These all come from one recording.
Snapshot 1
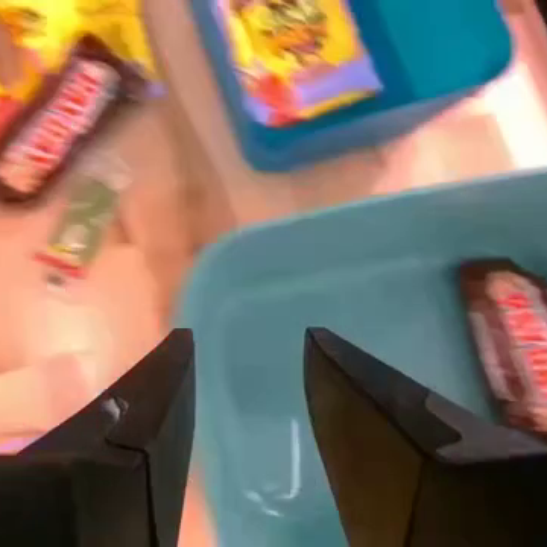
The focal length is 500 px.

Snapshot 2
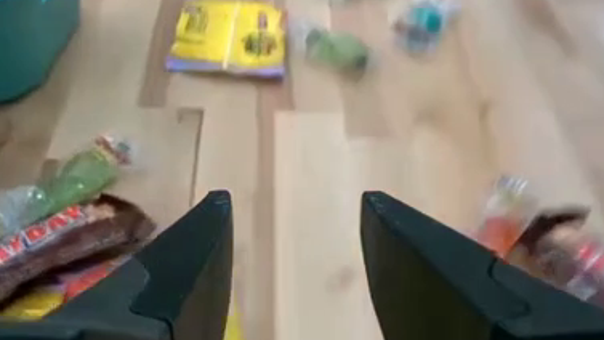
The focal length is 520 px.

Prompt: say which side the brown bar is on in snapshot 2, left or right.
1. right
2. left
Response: 2

